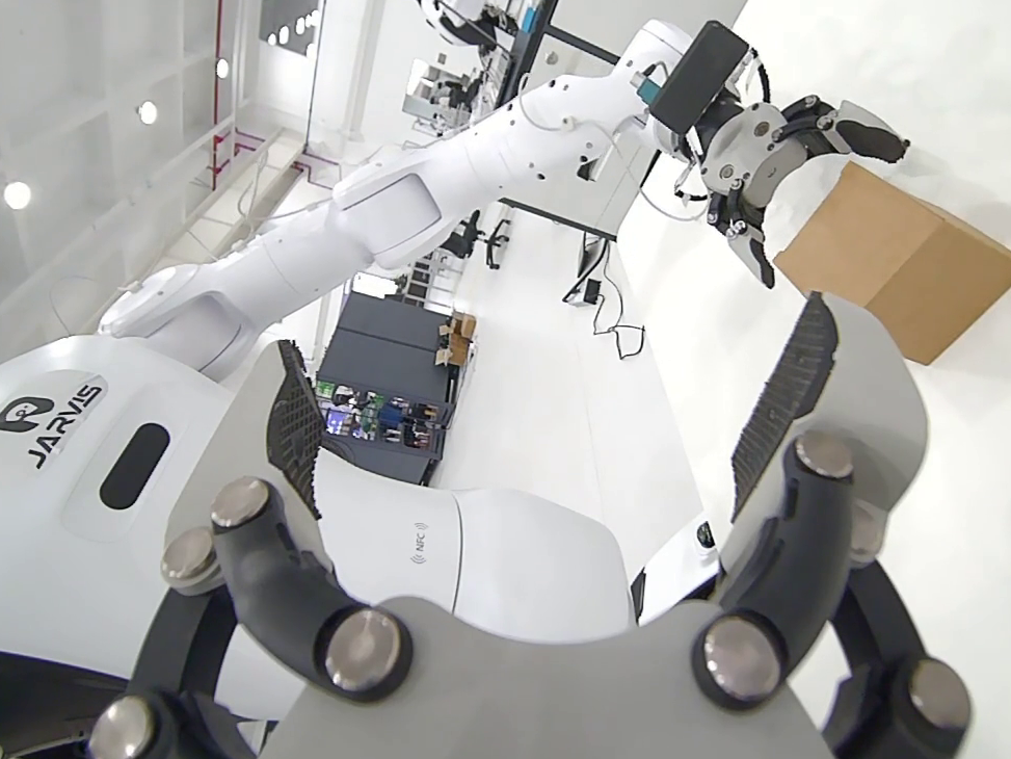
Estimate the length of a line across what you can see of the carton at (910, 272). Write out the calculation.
True size ~ 11.6 cm
Edge pixels: (812, 212), (980, 316)
Apparent size = sqrt((980 - 812)**2 + (316 - 212)**2) = 198 px
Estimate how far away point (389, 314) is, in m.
4.745
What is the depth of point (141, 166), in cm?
482.4
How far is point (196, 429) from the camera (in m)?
0.388
